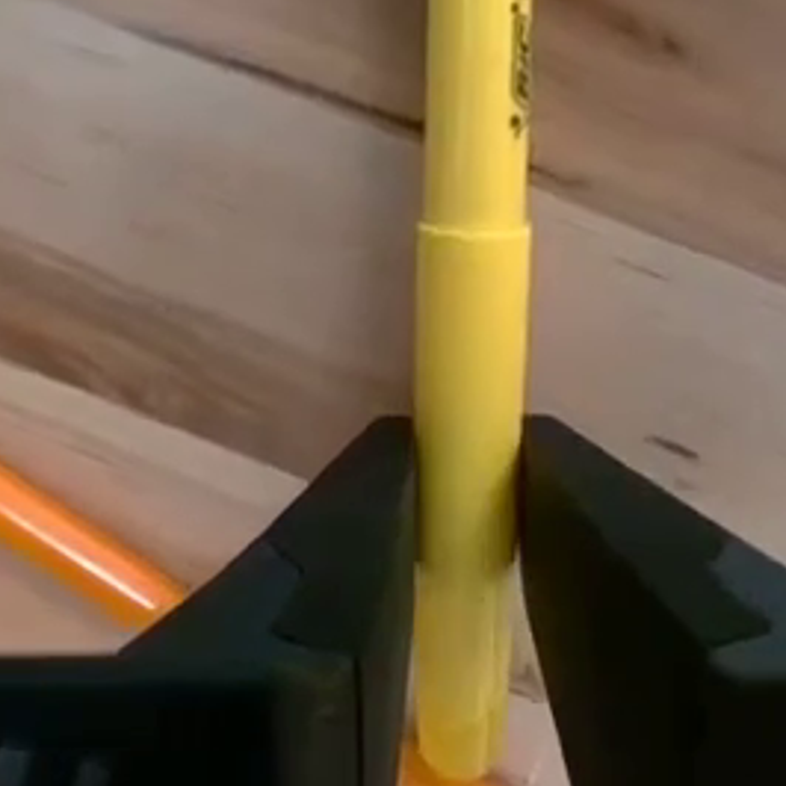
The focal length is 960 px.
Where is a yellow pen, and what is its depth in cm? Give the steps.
Pixel: (471, 113)
Opposite edges: (414, 272), (530, 273)
Size in pixels = sqrt((530 - 414)^2 + (273 - 272)^2) = 116 px
Physical size ≈ 1.2 cm
Depth = focal length * physical size / size in pixels = 960 * 1.2 / 116 = 9.9 cm
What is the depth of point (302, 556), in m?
0.070
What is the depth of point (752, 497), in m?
0.111
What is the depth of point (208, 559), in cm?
12.4
